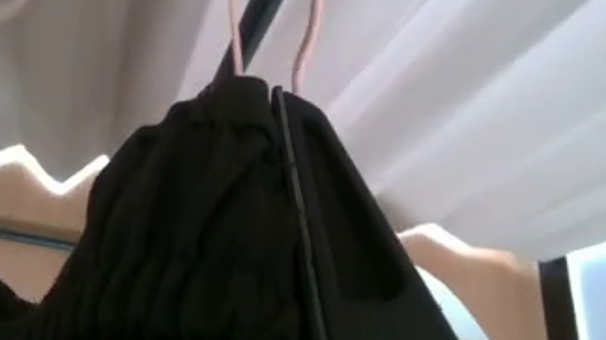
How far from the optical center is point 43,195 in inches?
50.12

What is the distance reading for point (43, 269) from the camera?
1.207 metres

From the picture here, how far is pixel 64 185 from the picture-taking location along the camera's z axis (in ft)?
4.264

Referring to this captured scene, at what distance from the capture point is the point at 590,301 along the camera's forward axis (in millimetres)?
1446

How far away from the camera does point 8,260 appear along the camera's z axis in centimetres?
118.8
